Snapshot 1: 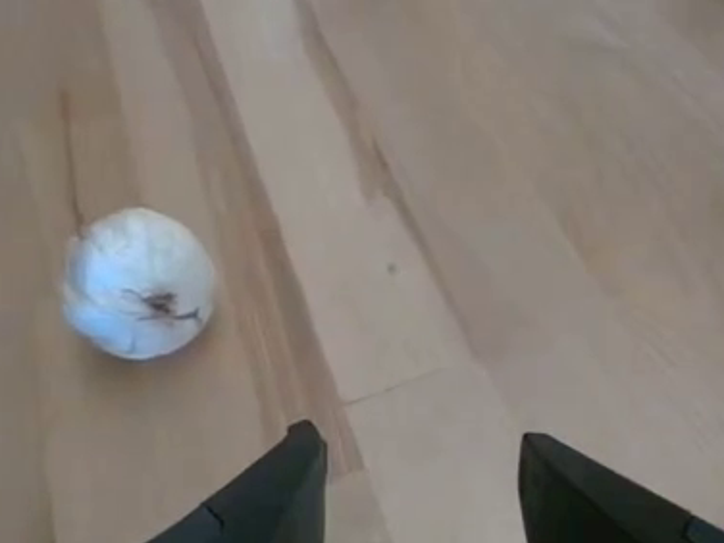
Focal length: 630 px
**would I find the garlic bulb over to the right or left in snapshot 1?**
Left

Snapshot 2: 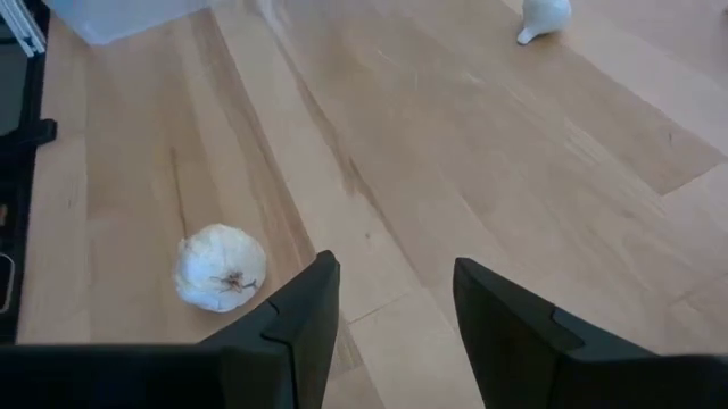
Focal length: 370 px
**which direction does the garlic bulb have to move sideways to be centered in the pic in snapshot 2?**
Right

